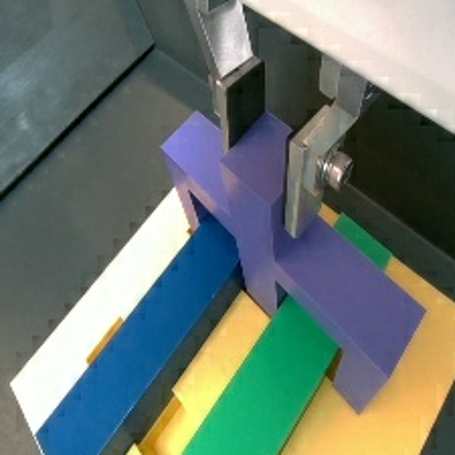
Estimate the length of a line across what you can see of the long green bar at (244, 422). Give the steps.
Physical span ≈ 3.8 cm
Endpoints: (217, 404), (282, 448)
Span in the image = √((282 − 217)² + (448 − 404)²) = 78 px
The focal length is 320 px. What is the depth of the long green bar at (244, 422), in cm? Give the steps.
Depth = focal length × physical span ÷ span in the image = 320 × 3.8 ÷ 78 = 15.6 cm
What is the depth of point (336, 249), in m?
0.148
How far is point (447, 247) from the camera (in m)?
0.263
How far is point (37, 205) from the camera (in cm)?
37.0
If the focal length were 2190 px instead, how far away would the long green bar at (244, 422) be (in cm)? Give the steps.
Depth = focal length × physical span ÷ span in the image = 2190 × 3.8 ÷ 78 = 106.7 cm
